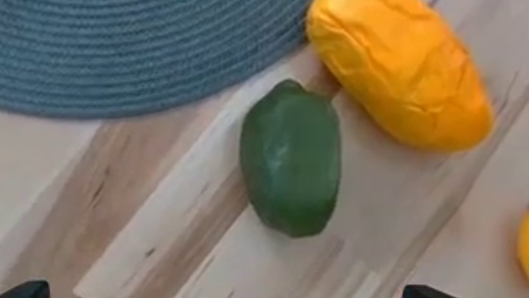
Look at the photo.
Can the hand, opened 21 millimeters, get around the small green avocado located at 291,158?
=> No.
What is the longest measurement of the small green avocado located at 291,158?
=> 79 millimeters.
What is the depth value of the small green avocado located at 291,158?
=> 254 millimeters.
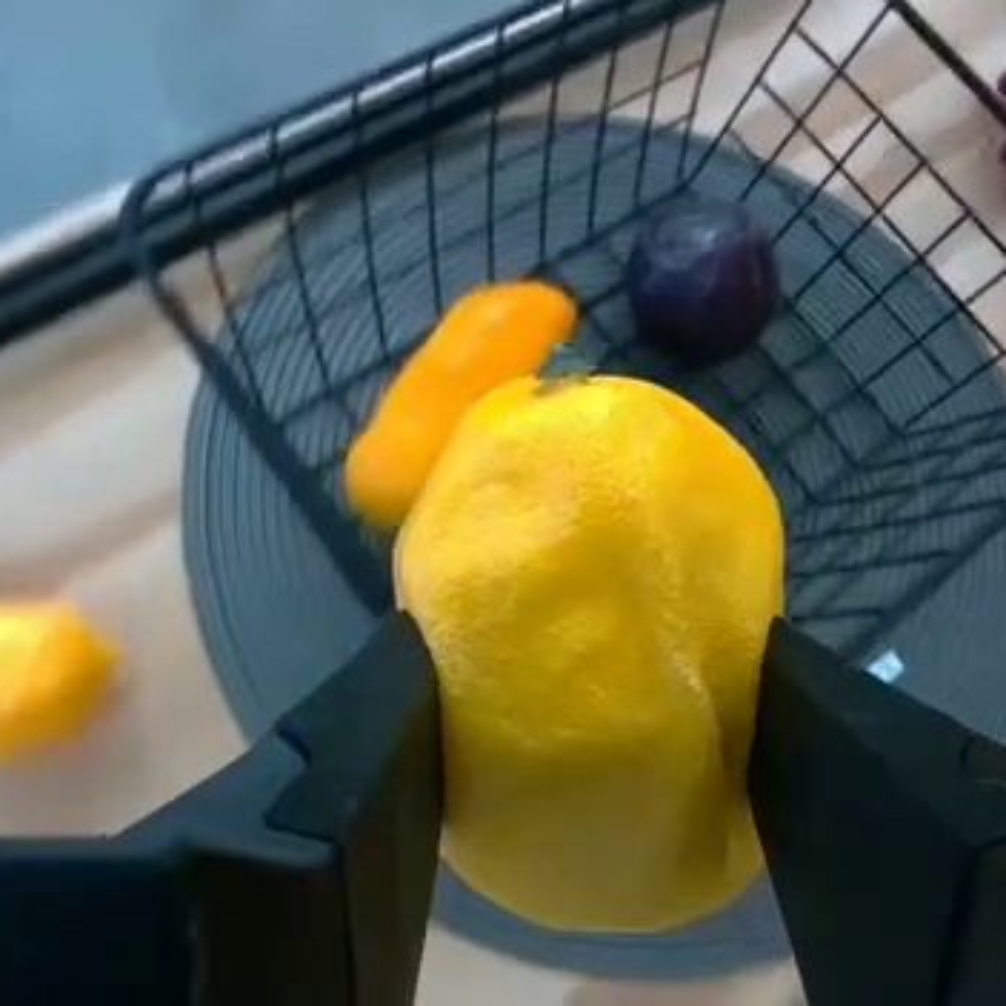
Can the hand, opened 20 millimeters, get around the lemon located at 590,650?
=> No.
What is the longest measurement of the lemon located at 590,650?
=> 59 millimeters.
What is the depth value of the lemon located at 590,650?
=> 90 millimeters.
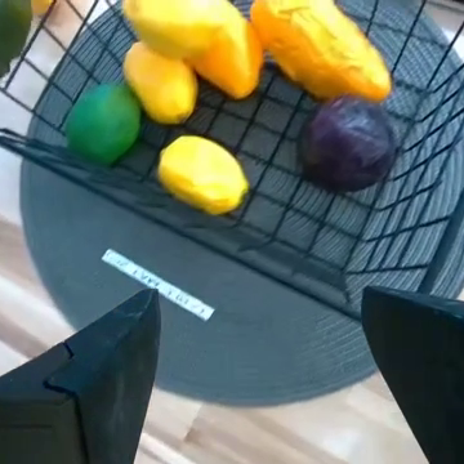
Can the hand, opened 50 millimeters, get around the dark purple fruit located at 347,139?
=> No.
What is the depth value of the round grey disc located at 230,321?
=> 312 millimeters.
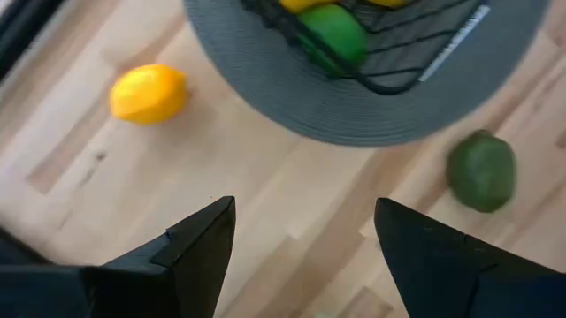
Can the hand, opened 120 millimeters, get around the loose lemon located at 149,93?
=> Yes.
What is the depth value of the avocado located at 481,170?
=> 258 millimeters.
